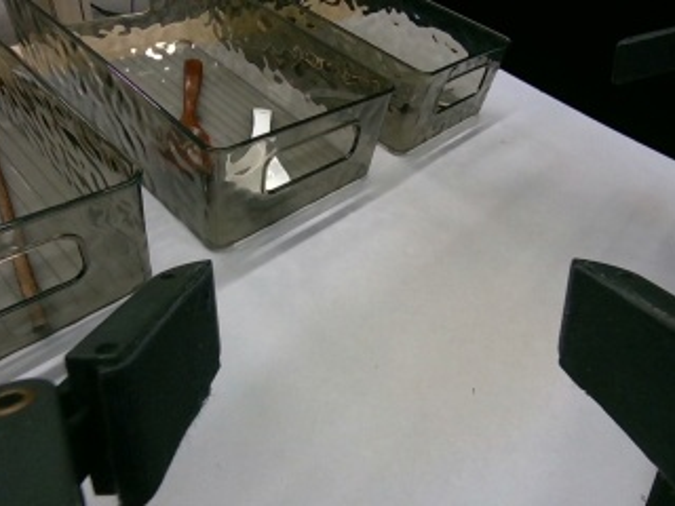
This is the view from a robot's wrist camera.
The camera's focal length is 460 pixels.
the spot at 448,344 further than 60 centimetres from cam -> no
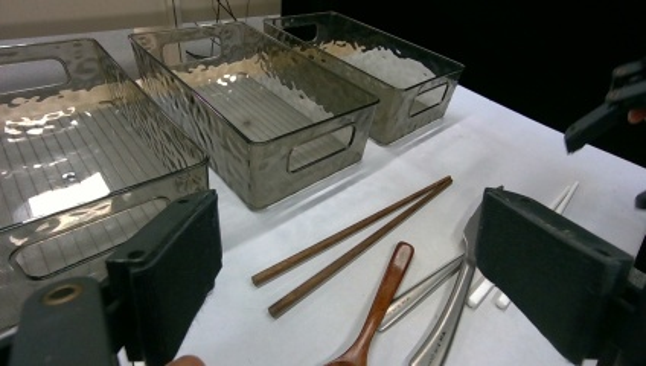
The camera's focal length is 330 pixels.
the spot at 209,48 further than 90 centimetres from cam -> no
